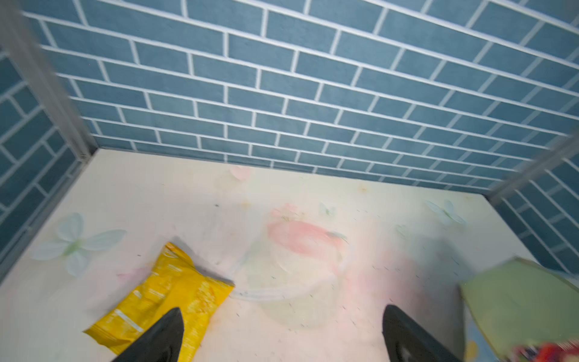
the yellow packet camera depth ... 284 mm
the yellow packet offset from gripper (L/R) ... left: 146 mm
